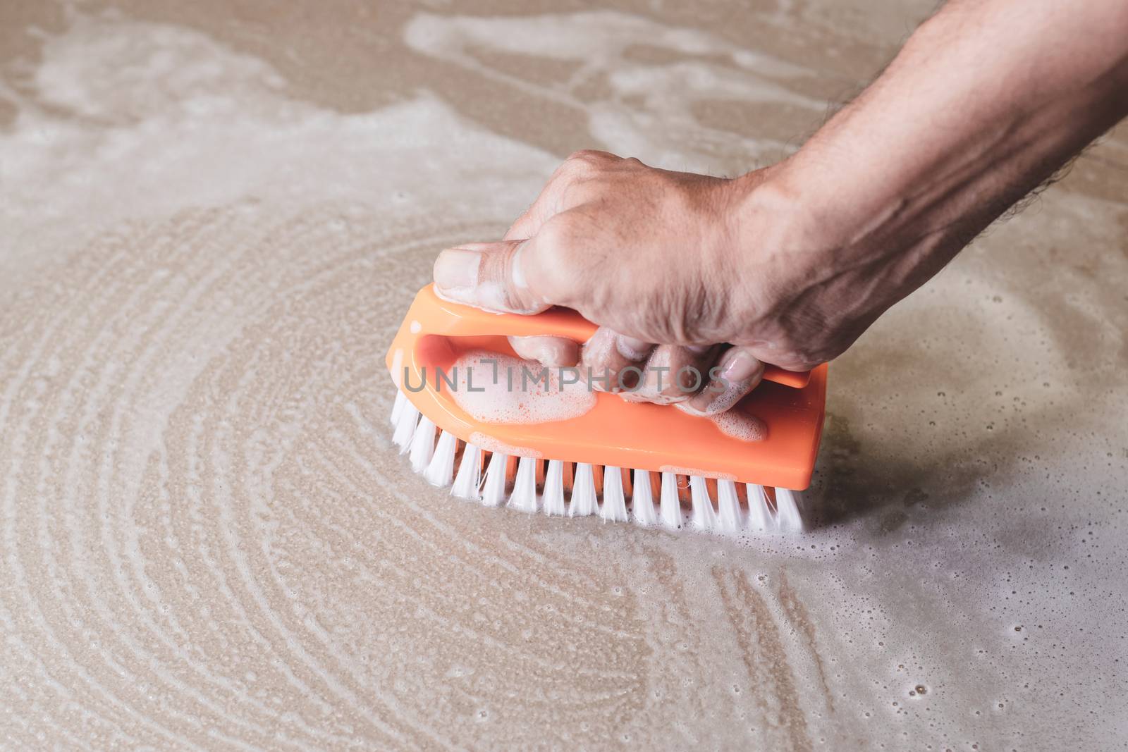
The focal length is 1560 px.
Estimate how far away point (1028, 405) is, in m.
0.576
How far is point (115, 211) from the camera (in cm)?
63.7
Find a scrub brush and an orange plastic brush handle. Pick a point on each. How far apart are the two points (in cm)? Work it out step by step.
Scrub brush: at (597, 434), depth ~ 52.6 cm
Orange plastic brush handle: at (610, 413), depth ~ 53.1 cm
Offset across the image ~ 0.9 cm
Depth offset = 53.1 - 52.6 = 0.5 cm
Distance = sqrt(offset across the image**2 + depth offset**2) = sqrt(0.9**2 + 0.5**2) = 1.0 cm
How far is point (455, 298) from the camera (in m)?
0.503
